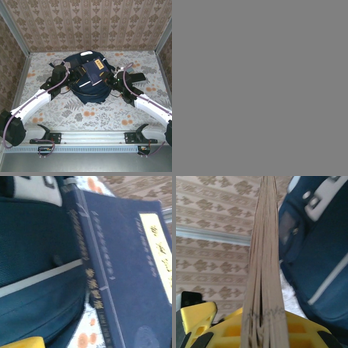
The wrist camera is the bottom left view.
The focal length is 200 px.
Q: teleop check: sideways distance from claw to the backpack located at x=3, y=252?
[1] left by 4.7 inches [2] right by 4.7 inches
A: [1] left by 4.7 inches
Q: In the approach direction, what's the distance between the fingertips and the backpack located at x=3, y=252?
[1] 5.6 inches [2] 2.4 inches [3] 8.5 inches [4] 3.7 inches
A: [1] 5.6 inches
